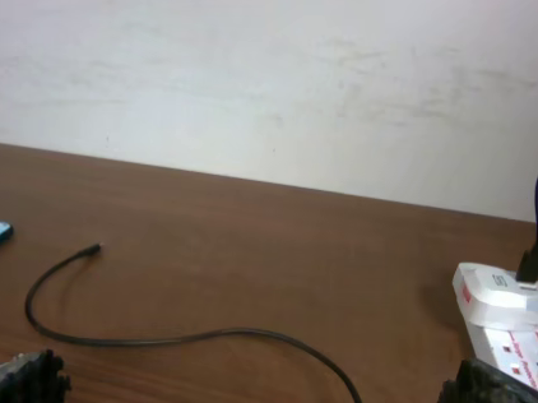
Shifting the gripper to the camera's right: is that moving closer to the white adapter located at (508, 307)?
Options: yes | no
yes

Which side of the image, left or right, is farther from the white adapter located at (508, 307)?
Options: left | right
left

